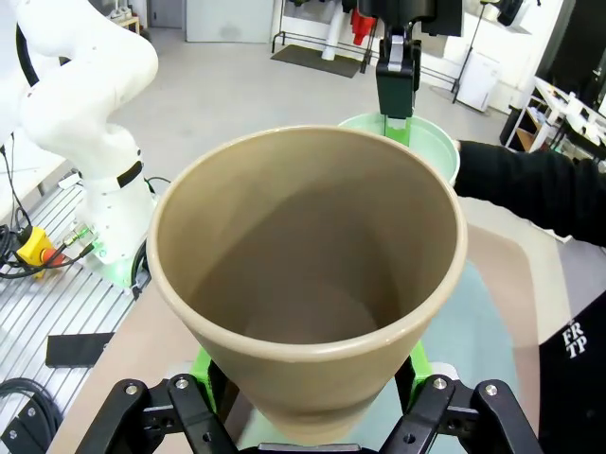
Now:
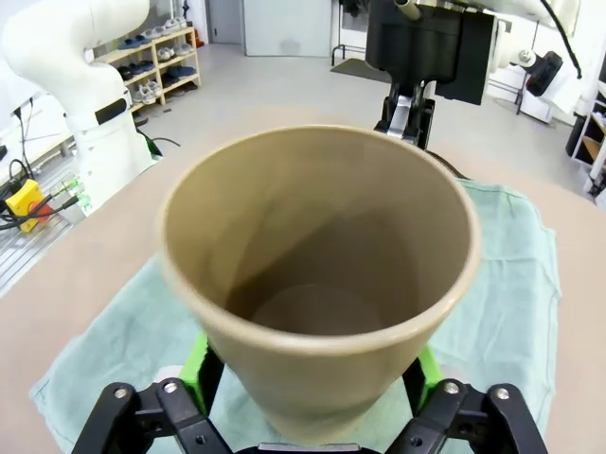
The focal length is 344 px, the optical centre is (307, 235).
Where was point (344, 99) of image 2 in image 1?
[286, 90]
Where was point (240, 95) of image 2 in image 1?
[183, 85]
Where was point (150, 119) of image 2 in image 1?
hidden
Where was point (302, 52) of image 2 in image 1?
[242, 38]
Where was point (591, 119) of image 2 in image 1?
[525, 113]
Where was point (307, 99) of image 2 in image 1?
[250, 90]
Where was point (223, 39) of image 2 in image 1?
[162, 23]
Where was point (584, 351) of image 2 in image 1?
[505, 359]
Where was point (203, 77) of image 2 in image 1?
hidden
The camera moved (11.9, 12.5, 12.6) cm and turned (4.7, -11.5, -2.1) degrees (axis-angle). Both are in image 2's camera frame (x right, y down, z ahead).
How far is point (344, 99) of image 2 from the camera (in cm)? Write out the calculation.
Match in image 1: (286, 90)
Lens distortion: too large to triangulate
Depth by eye ≈ 271.8 cm
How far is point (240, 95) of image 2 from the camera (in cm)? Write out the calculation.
Match in image 1: (183, 85)
Lens distortion: too large to triangulate
Depth by eye ≈ 279.6 cm
